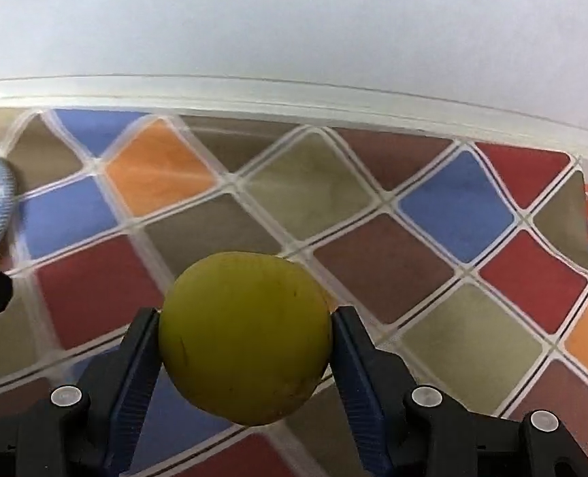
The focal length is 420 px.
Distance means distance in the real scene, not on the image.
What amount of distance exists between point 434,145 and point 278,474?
9.07 inches

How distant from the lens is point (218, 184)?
29.1cm

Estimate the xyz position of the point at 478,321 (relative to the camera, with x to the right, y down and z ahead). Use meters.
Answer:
(0.109, 0.050, 0.227)

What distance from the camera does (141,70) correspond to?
28.5 centimetres

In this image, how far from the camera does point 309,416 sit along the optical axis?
185 mm

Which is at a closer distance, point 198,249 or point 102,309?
point 102,309

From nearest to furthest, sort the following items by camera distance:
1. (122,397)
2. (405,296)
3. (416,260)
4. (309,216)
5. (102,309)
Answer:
(122,397) < (102,309) < (405,296) < (416,260) < (309,216)

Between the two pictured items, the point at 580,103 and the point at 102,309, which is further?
the point at 580,103

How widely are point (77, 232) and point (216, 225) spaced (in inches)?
3.69

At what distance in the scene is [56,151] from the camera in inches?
11.43

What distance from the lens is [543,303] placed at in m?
0.236

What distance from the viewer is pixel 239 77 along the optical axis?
288 mm

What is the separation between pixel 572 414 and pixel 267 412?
0.190 m

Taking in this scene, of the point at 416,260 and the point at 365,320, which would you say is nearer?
the point at 365,320

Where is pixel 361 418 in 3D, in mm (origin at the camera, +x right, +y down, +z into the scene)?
(15, 39, 85)

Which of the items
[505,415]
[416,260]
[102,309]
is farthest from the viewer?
[416,260]

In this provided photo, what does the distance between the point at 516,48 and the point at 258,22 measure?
190mm

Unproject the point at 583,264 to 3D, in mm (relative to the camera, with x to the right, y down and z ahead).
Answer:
(216, 24, 257)

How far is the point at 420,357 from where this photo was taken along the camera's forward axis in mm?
210

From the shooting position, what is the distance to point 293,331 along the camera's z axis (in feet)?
0.332

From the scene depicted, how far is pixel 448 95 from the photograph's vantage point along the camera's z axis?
287mm

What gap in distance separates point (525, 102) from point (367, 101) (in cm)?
13.2

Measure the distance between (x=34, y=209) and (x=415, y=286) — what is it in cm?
26.6
